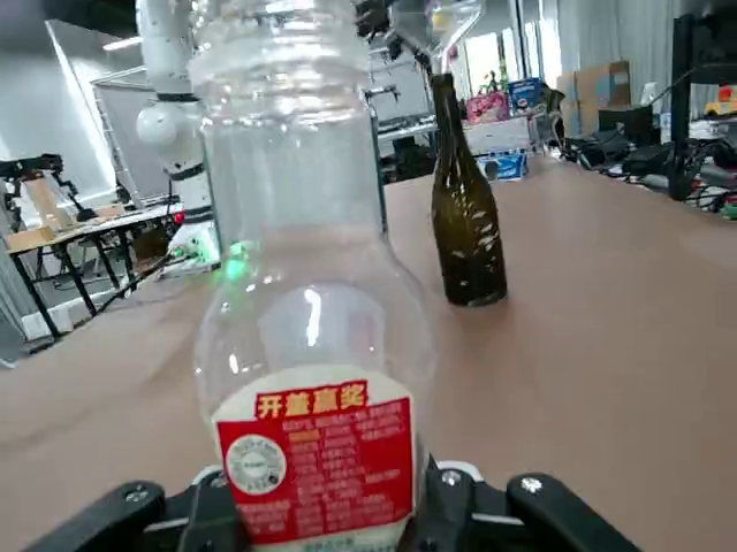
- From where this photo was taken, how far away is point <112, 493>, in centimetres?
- Roughly 10.0 cm.
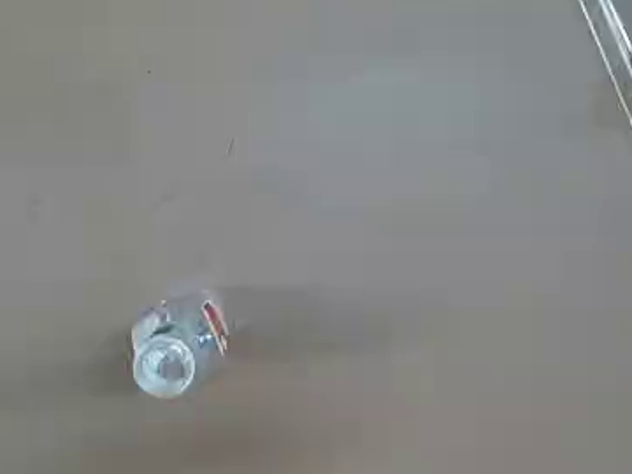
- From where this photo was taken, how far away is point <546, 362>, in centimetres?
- Roughly 64.7 cm.
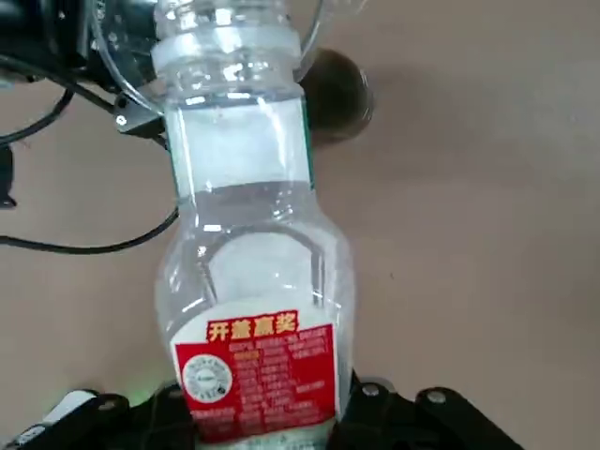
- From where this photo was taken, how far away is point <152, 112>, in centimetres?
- Roughly 21.6 cm.
